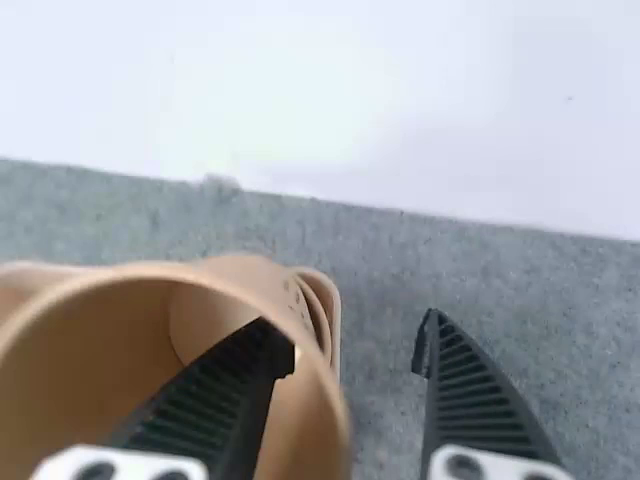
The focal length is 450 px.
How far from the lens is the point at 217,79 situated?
329 mm

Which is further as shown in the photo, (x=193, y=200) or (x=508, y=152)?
(x=193, y=200)

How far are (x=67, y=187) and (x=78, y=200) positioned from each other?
0.067 ft

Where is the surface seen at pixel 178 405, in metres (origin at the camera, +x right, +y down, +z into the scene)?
(-0.029, 0.031, 0.086)

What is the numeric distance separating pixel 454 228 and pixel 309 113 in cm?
16.6

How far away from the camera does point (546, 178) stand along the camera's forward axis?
332 millimetres

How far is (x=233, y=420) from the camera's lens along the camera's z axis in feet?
0.279

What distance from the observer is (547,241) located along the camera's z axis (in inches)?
15.15

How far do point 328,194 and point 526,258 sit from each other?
6.97 inches

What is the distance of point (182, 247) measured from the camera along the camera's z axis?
42.1 cm

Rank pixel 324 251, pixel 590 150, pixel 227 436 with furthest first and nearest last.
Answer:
pixel 324 251 → pixel 590 150 → pixel 227 436

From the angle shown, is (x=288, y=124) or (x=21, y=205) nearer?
(x=288, y=124)

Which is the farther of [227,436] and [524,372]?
[524,372]

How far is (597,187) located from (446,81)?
5.58 inches

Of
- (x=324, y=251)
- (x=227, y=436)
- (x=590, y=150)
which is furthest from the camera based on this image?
(x=324, y=251)

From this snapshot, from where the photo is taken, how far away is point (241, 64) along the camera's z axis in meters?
0.315

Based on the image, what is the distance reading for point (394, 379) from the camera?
33.0 cm

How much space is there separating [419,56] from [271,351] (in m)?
0.236

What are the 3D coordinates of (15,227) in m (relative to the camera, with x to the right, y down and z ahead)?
(-0.311, -0.013, 0.448)

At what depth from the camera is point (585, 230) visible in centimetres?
37.0

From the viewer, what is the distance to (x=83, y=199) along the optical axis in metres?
0.456

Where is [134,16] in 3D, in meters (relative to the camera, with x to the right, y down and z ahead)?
(-0.132, -0.152, 0.307)

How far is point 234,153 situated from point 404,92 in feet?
0.512
